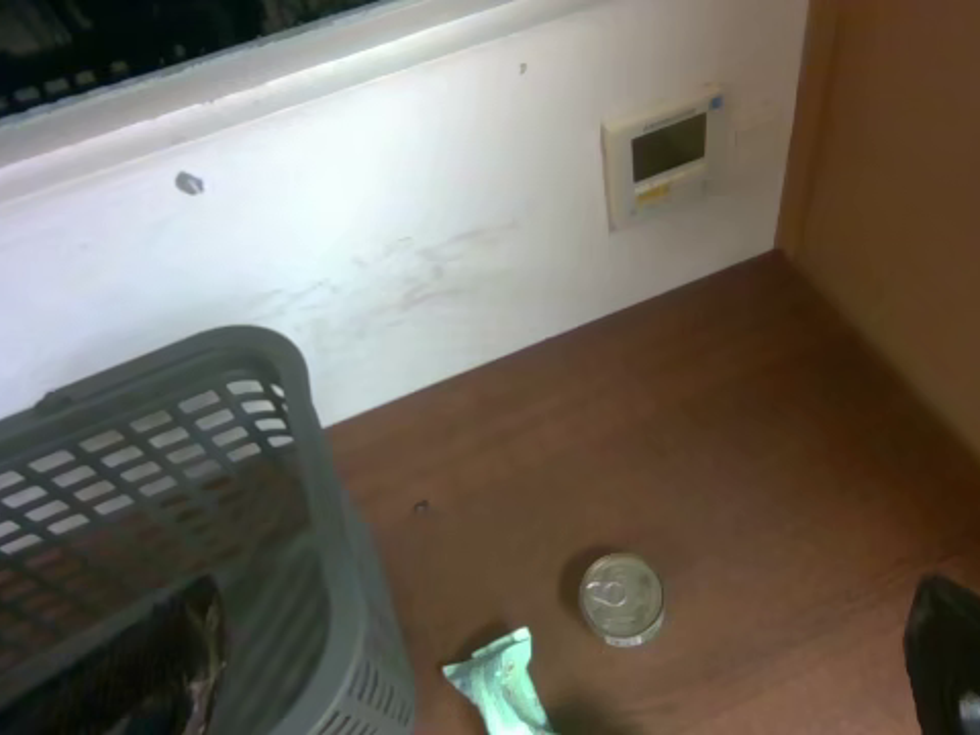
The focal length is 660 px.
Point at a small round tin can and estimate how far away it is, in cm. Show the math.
Location: (621, 599)
Edges: (621, 554), (621, 646)
Size in the image = 646 - 554 = 92 px
Physical size ~ 7.7 cm
Distance = focal length * physical size / size in the image = 660 * 7.7 / 92 = 55.2 cm
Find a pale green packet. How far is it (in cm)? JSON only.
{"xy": [493, 680], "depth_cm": 53.3}
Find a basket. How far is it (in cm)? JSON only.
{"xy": [150, 486], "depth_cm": 53.4}
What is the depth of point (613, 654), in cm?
58.2
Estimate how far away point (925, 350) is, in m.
0.68
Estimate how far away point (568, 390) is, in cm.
75.8
